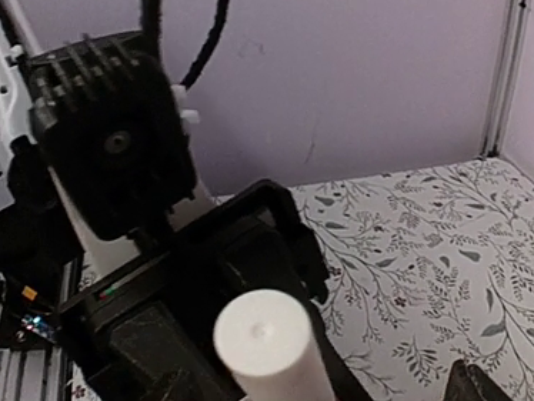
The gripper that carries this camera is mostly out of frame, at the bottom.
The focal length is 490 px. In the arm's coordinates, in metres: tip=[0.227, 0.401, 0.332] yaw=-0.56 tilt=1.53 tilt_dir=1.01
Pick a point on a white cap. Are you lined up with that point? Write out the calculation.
White cap: at (264, 340)
Going straight down, the gripper lands at: (319, 397)
Gap right in the image: about -0.010 m
Gap up in the image: about -0.011 m, after correcting for the viewing angle (in raw pixels, the point is above the landing spot)
Image right, in the arm's axes = (cos(yaw), sin(yaw)) = (cos(-0.56), sin(-0.56)) = (0.847, -0.531)
Image up, in the arm's axes = (-sin(yaw), cos(yaw)) = (0.531, 0.847)
Move = gap right * image right + gap up * image up = -0.010 * (0.847, -0.531) + (-0.011) * (0.531, 0.847) = (-0.014, -0.004) m
Target = tip + move = (0.227, 0.401) + (-0.014, -0.004) = (0.213, 0.397) m
Length of the move = sqrt((-0.014)^2 + (-0.004)^2) = 0.015 m
Lined up (within 0.02 m)? 0.015 < 0.02, so yes
